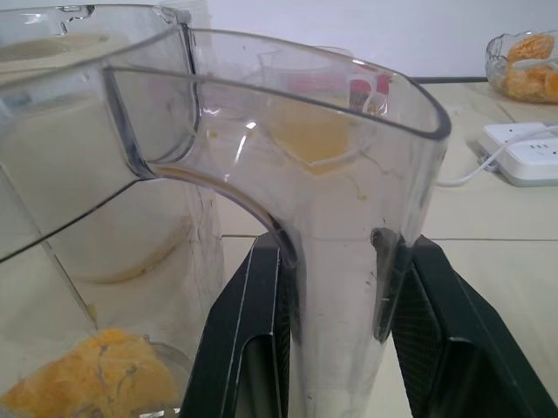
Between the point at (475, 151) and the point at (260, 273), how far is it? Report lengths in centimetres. 36.8 centimetres
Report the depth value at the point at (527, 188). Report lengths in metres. 0.306 metres
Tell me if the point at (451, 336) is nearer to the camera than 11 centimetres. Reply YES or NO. YES
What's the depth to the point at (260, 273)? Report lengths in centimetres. 6.9 centimetres
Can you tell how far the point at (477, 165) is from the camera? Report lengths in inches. 13.3 inches
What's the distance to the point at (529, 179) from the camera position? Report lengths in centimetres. 30.6 centimetres
